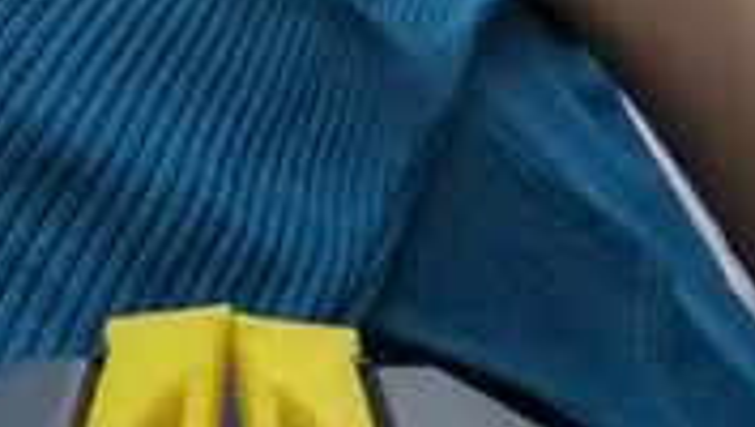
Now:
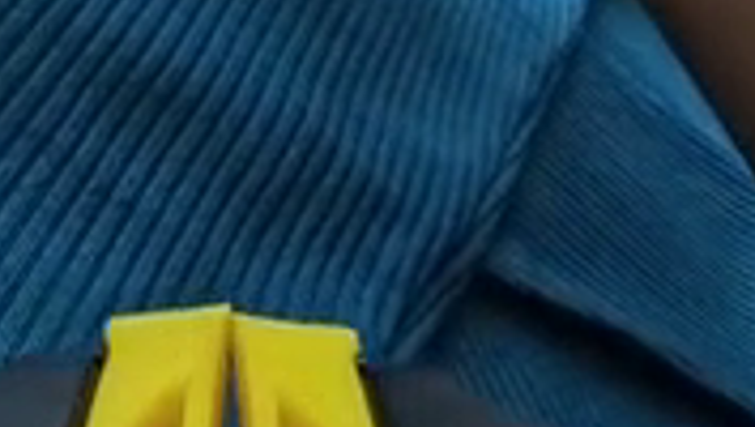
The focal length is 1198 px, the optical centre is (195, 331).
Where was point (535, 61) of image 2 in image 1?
[415, 130]
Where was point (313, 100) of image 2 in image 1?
[206, 171]
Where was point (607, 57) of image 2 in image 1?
[487, 123]
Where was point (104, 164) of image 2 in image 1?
[12, 235]
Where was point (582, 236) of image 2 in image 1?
[467, 293]
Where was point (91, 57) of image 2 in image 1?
out of view
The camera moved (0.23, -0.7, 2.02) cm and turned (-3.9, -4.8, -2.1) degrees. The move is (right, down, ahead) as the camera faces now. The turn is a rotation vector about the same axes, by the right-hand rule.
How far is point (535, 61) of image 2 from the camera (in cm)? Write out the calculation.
Same point in image 1: (415, 130)
Lens distortion: too large to triangulate
Depth by eye ≈ 47.6 cm
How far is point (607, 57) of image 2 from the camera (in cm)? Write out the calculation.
Same point in image 1: (487, 123)
Lens distortion: too large to triangulate
Depth by eye ≈ 54.4 cm
